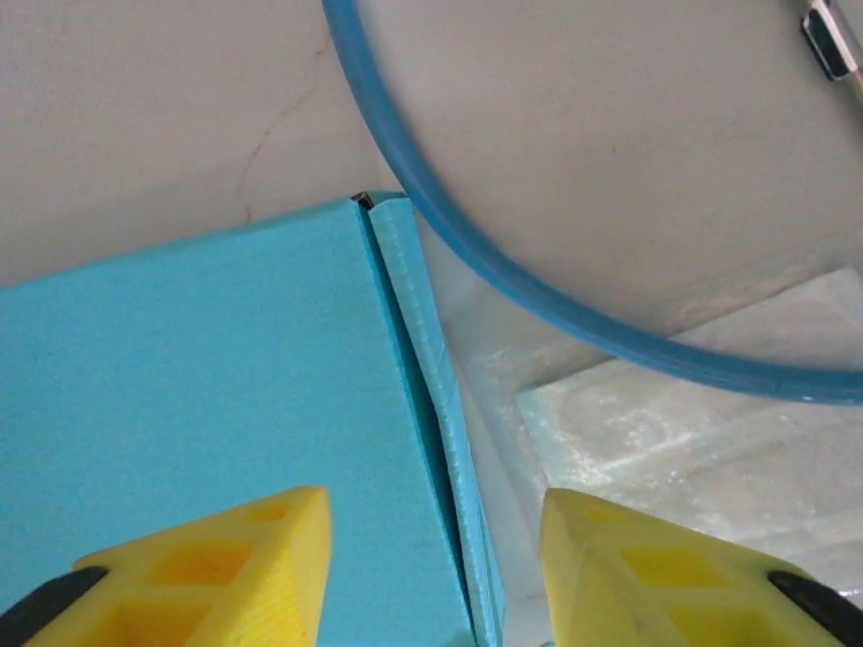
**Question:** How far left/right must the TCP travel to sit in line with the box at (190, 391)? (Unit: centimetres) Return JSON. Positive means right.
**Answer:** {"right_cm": -6.9}

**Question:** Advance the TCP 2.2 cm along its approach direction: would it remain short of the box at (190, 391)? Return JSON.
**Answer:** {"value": true}

